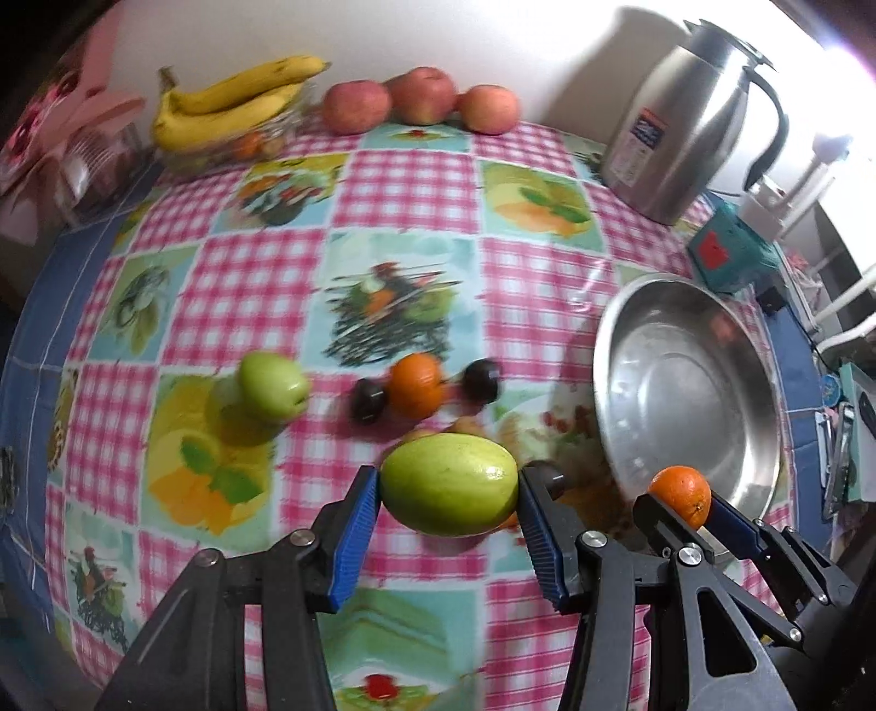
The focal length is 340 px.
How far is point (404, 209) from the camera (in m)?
0.255
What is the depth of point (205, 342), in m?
0.202
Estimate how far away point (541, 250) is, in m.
0.258
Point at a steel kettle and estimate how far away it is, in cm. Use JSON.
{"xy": [667, 174], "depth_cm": 24.7}
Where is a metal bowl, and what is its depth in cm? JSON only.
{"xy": [683, 388], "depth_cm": 23.3}
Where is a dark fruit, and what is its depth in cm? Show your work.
Position in the image: (482, 378)
Opposite edges: (478, 403), (483, 359)
Span in pixels = sqrt((483 - 478)**2 + (403 - 359)**2) = 44 px
Actual span ~ 2.7 cm
Distance from the camera = focal length * actual span / span in pixels = 340 * 2.7 / 44 = 20.9 cm
